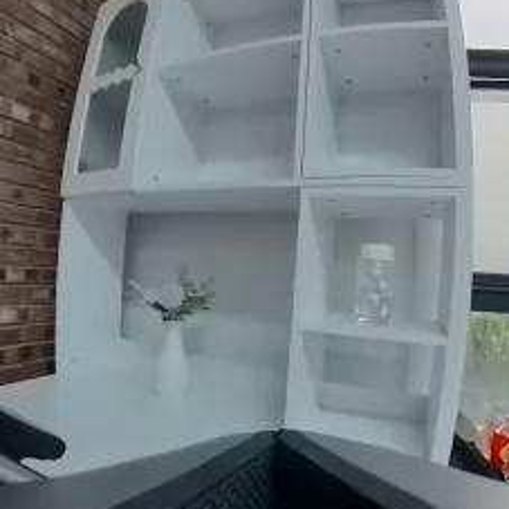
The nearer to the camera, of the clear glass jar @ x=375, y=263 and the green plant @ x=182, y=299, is the clear glass jar.
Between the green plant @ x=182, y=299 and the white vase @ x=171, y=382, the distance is 21.7 cm.
